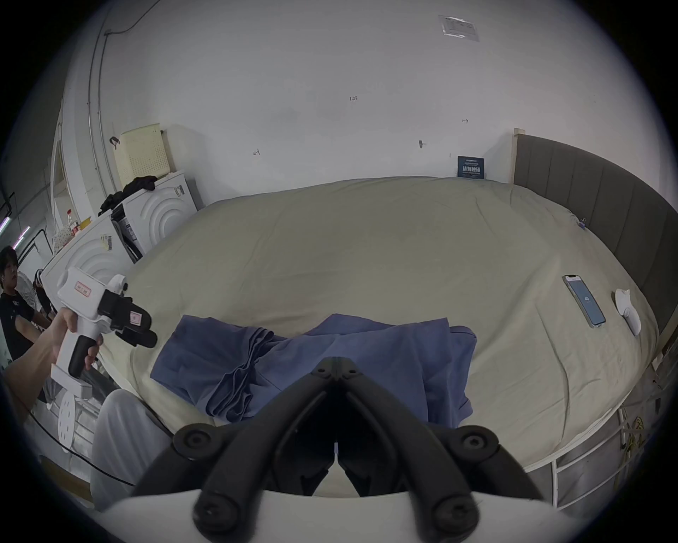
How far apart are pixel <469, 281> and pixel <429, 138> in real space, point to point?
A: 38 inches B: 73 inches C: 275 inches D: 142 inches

A

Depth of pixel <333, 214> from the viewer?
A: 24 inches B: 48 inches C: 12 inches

A

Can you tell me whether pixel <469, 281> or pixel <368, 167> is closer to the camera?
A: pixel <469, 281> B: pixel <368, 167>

A

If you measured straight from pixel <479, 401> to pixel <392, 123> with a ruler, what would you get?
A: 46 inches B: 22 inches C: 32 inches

A

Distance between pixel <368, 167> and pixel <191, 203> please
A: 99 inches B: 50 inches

B

